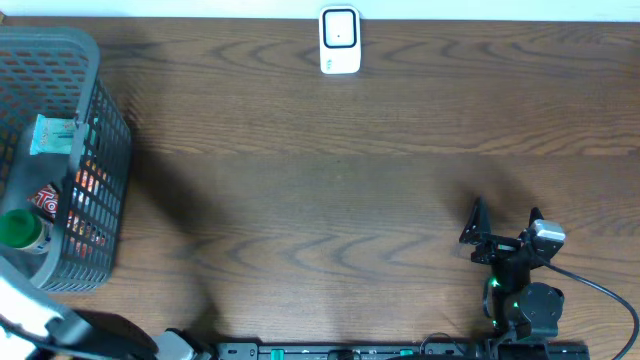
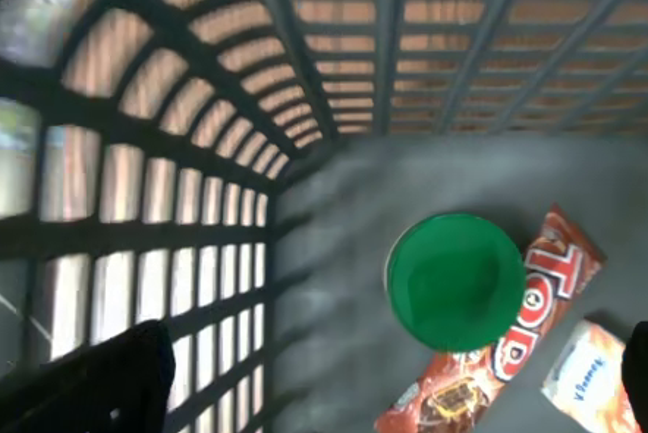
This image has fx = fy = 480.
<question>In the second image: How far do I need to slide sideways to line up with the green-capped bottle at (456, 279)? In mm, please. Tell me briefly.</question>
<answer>Close to 29 mm right.</answer>
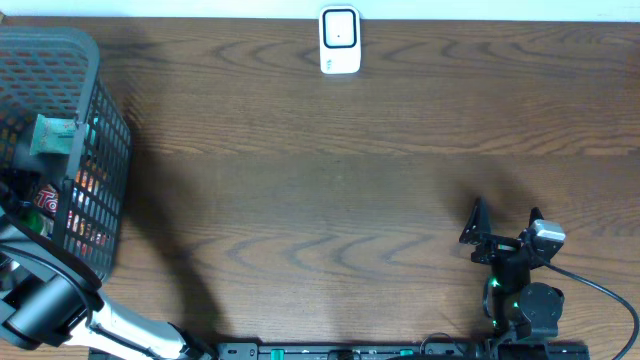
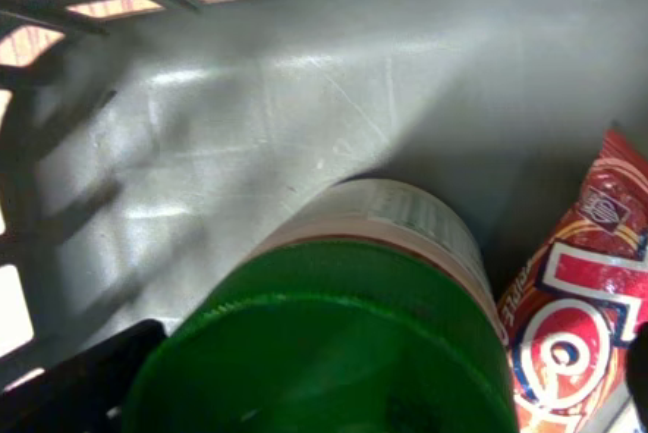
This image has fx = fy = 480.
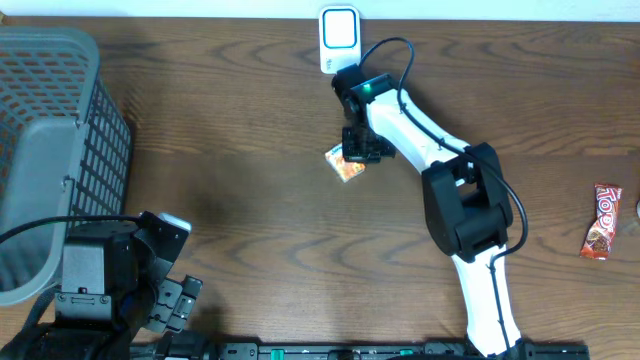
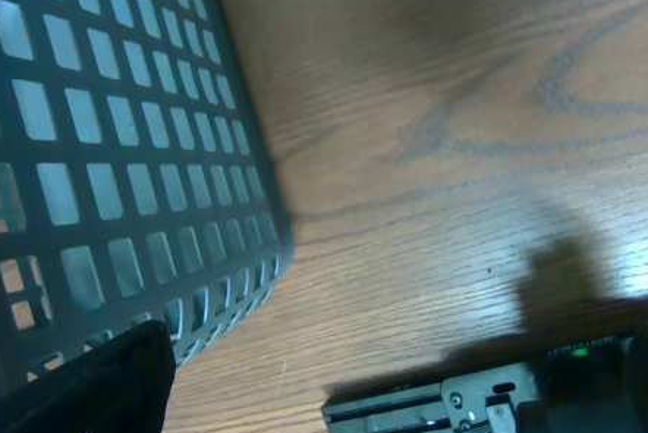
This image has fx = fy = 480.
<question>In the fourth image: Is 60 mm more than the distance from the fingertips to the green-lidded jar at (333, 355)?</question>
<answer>yes</answer>
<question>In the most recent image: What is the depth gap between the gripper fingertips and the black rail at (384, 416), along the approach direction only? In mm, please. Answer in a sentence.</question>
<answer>I'd say 173 mm.</answer>
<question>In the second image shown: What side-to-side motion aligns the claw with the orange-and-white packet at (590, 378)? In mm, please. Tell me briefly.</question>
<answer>Maybe 113 mm right.</answer>
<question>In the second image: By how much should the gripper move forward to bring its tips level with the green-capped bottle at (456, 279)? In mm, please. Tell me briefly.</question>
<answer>Roughly 106 mm.</answer>
